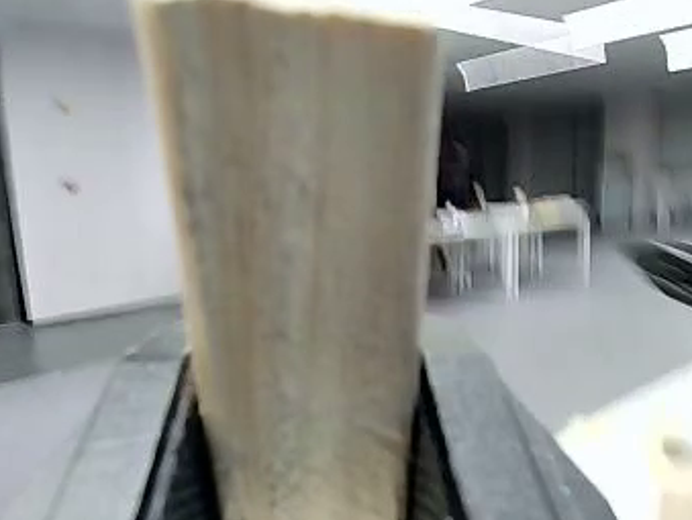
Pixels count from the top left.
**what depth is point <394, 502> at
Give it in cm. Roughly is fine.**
7

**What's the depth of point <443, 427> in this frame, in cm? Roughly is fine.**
6

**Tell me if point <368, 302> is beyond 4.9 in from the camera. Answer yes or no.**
no

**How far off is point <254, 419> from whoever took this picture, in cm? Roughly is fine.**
6

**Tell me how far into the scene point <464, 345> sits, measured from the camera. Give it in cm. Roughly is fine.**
7

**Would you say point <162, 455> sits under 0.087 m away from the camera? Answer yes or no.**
yes

